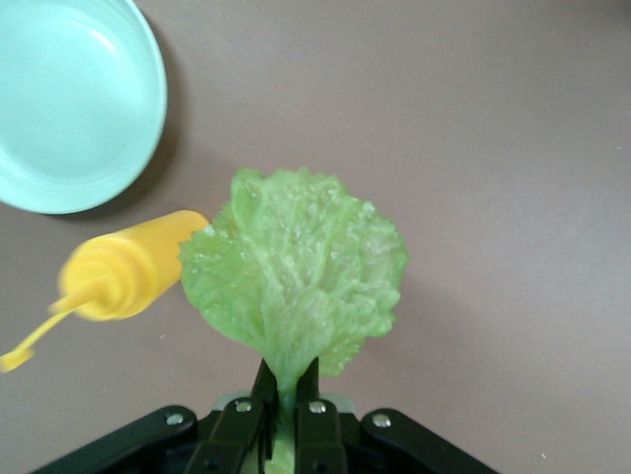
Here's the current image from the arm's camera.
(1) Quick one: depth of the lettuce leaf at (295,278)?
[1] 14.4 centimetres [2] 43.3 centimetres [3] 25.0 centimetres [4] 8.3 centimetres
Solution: 1
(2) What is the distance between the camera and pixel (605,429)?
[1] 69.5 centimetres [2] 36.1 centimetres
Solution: 2
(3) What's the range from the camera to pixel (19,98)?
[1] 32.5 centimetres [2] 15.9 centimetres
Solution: 1
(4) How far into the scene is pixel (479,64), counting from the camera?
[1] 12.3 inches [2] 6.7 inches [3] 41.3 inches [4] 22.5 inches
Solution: 1
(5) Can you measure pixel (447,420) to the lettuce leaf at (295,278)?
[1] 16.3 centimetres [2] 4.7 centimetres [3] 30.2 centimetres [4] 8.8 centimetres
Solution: 3
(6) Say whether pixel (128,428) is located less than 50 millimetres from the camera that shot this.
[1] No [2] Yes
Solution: 1
